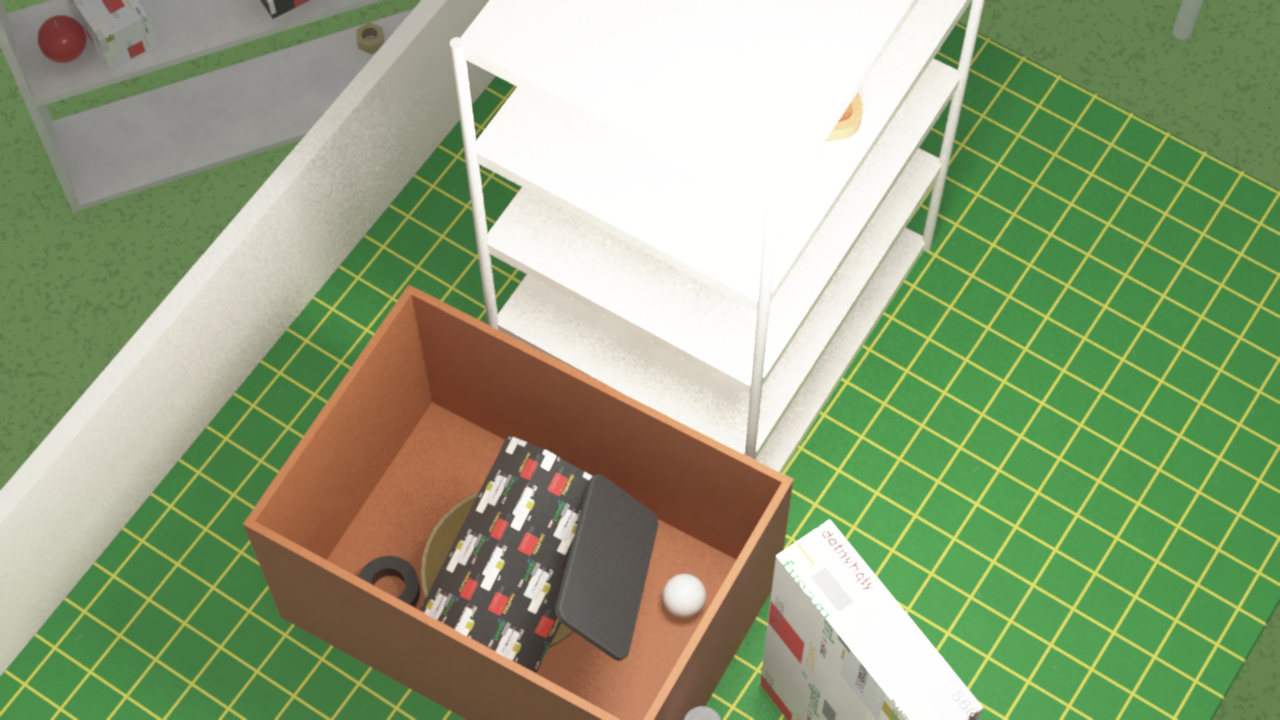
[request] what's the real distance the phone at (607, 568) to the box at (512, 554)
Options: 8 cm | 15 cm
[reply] 8 cm
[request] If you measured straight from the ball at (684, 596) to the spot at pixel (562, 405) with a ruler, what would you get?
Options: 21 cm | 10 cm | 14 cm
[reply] 21 cm
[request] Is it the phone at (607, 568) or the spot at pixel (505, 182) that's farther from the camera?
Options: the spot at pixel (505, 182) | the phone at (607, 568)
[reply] the spot at pixel (505, 182)
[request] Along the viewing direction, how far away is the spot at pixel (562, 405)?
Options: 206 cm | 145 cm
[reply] 206 cm
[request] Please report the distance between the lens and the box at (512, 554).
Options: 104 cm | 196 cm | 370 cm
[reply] 196 cm
